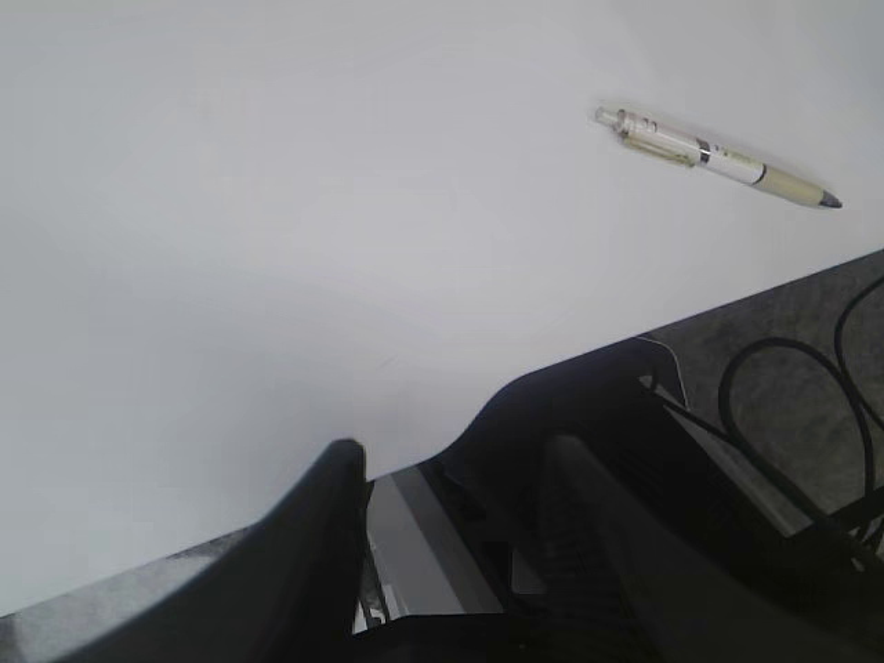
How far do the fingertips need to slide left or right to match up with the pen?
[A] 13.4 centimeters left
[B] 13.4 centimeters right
[B] 13.4 centimeters right
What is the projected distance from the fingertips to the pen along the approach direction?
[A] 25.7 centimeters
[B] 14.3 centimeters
[A] 25.7 centimeters
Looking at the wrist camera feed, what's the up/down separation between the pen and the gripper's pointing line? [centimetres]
2.0 centimeters up
